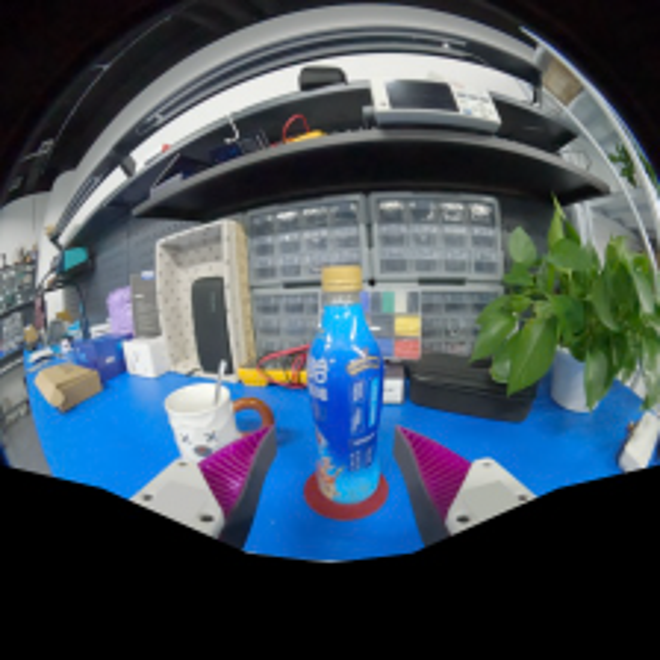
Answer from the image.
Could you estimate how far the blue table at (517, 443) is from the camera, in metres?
0.253 metres
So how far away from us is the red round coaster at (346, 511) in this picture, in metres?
0.202 metres
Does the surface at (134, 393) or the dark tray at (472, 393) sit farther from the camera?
the surface at (134, 393)
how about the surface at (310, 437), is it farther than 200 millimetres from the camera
yes
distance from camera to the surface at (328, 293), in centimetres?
17.7 centimetres
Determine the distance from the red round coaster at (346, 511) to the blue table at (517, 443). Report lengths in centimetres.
24.6 centimetres
